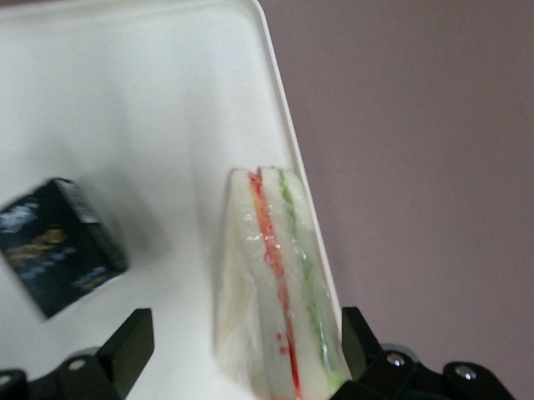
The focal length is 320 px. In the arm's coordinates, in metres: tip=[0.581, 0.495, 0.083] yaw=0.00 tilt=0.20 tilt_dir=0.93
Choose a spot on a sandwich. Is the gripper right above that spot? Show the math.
Sandwich: at (280, 275)
Going straight down, the gripper lands at: (245, 276)
Offset right in the picture ≈ 0.026 m
Offset up in the picture ≈ -0.001 m
Picture right, in the arm's axes = (cos(yaw), sin(yaw)) = (cos(0.00), sin(0.00)) = (1.000, 0.000)
Picture up, in the arm's axes = (-sin(yaw), cos(yaw)) = (0.000, 1.000)
Move = offset right * picture right + offset up * picture up = 0.026 * (1.000, 0.000) + (-0.001) * (0.000, 1.000) = (0.026, -0.001) m
New position = tip + move = (0.581, 0.495) + (0.026, -0.001) = (0.607, 0.494) m
Length of the move = sqrt(0.026^2 + (-0.001)^2) = 0.026 m
Lined up (within 0.02 m)? 0.026 >= 0.02, so no
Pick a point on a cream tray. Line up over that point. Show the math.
Cream tray: at (150, 100)
Going straight down, the gripper lands at: (245, 276)
Offset right in the picture ≈ -0.069 m
Offset up in the picture ≈ 0.134 m
Picture right, in the arm's axes = (cos(yaw), sin(yaw)) = (cos(0.00), sin(0.00)) = (1.000, 0.000)
Picture up, in the arm's axes = (-sin(yaw), cos(yaw)) = (0.000, 1.000)
Move = offset right * picture right + offset up * picture up = -0.069 * (1.000, 0.000) + 0.134 * (0.000, 1.000) = (-0.069, 0.134) m
New position = tip + move = (0.581, 0.495) + (-0.069, 0.134) = (0.512, 0.629) m
Length of the move = sqrt((-0.069)^2 + 0.134^2) = 0.151 m
Lined up to begin with (within 0.02 m)? 0.151 >= 0.02, so no
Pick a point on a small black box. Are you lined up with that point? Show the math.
Small black box: at (61, 247)
Going straight down, the gripper lands at: (245, 276)
Offset right in the picture ≈ -0.117 m
Offset up in the picture ≈ 0.028 m
Picture right, in the arm's axes = (cos(yaw), sin(yaw)) = (cos(0.00), sin(0.00)) = (1.000, 0.000)
Picture up, in the arm's axes = (-sin(yaw), cos(yaw)) = (0.000, 1.000)
Move = offset right * picture right + offset up * picture up = -0.117 * (1.000, 0.000) + 0.028 * (0.000, 1.000) = (-0.117, 0.028) m
New position = tip + move = (0.581, 0.495) + (-0.117, 0.028) = (0.464, 0.523) m
Length of the move = sqrt((-0.117)^2 + 0.028^2) = 0.120 m
Lined up (within 0.02 m)? 0.120 >= 0.02, so no
